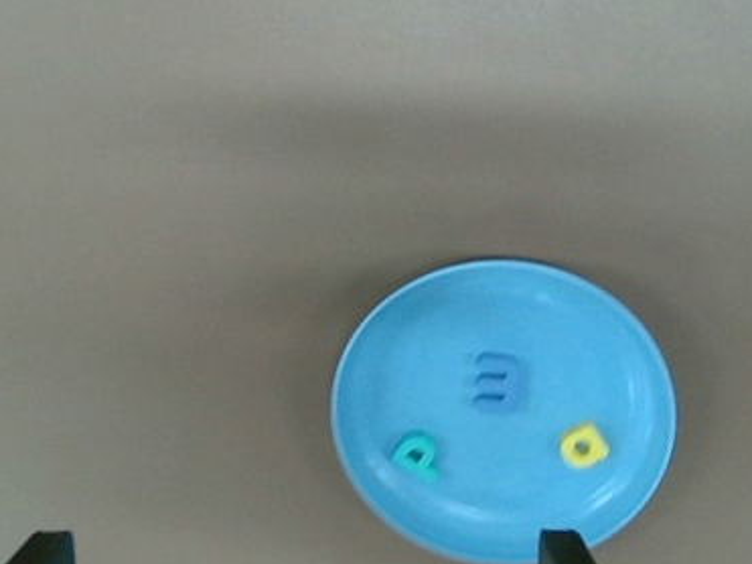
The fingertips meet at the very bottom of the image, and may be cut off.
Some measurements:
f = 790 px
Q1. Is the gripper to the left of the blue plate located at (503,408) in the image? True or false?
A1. true

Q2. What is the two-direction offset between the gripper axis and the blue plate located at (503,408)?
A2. 9.6 cm to the right / 5.9 cm down

